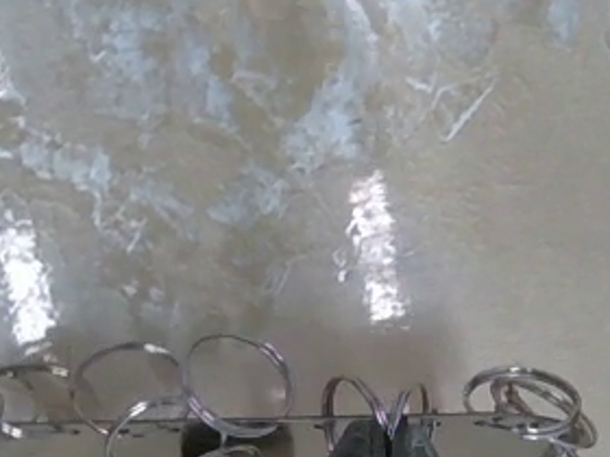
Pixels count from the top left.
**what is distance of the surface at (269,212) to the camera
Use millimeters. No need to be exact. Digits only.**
241

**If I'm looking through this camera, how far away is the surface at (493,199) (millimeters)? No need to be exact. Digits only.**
243

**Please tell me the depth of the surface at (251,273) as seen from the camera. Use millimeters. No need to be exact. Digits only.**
241

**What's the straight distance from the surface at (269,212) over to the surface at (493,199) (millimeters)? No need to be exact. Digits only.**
63

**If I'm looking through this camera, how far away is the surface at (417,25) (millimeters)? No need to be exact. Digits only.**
244

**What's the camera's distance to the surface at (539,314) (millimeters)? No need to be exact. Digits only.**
243

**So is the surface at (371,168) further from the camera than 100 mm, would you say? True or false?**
True

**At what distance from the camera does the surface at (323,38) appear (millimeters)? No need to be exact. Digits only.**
243

